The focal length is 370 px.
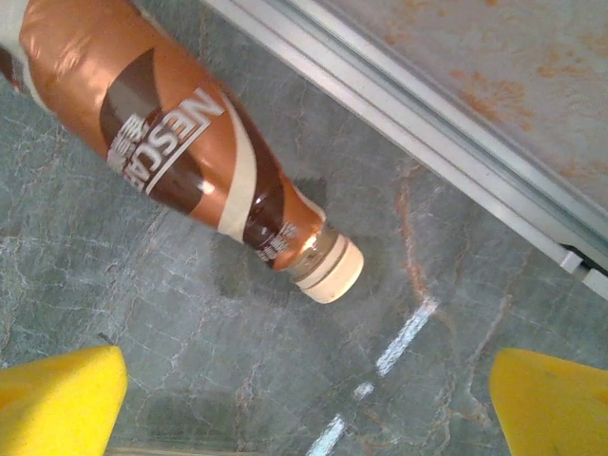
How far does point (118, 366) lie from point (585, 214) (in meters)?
0.258

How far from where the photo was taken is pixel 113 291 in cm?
19.2

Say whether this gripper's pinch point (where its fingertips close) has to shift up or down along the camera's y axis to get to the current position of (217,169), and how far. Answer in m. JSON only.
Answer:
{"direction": "up", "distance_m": 0.055}

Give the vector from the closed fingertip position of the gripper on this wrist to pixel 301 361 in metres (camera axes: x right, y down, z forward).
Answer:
(-0.004, 0.038, 0.104)

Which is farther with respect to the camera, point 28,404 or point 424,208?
point 424,208

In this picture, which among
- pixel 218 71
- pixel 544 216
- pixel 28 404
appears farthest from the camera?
pixel 544 216

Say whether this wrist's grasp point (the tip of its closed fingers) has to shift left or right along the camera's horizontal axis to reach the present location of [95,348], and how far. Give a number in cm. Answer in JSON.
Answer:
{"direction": "left", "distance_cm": 5.0}

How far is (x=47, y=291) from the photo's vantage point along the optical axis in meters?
0.191

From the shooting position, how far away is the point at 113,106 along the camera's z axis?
4.86 inches

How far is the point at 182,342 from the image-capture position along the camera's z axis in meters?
0.195

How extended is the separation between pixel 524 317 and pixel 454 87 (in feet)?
0.449

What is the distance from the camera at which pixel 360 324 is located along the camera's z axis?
197mm

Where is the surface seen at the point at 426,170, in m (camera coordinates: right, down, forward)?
(0.061, -0.028, 0.192)

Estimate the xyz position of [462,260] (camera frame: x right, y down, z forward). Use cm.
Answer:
(8.2, 1.9, 19.6)

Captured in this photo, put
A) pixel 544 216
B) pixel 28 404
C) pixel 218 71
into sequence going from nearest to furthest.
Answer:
pixel 28 404, pixel 218 71, pixel 544 216

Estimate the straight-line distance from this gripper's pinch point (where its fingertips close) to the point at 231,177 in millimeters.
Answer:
72

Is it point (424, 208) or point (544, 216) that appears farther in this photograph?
point (544, 216)

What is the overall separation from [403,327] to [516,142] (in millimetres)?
130

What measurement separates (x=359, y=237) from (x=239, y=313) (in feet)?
0.243

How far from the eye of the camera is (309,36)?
196 mm

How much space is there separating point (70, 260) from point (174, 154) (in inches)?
4.25

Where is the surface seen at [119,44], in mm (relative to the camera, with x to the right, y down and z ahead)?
(-63, -60, 122)

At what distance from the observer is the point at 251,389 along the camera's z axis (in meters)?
0.198

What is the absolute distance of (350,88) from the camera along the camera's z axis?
0.635 feet

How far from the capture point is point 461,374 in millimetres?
200

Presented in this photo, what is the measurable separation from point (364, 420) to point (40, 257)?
0.628 ft

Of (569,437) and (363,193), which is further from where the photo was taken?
(363,193)
